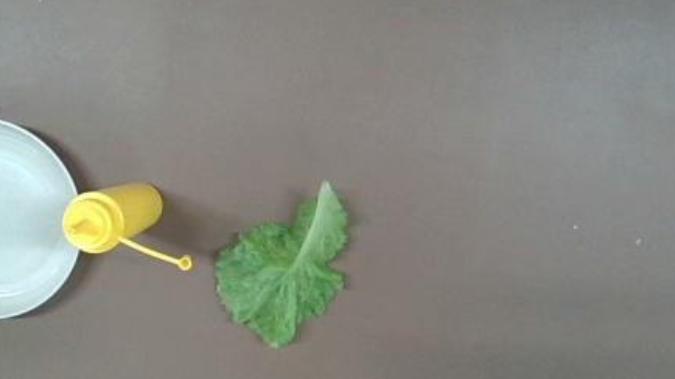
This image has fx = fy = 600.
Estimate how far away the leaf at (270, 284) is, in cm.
60.4
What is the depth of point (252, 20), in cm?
57.8
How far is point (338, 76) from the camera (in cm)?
58.3
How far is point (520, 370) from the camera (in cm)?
61.3
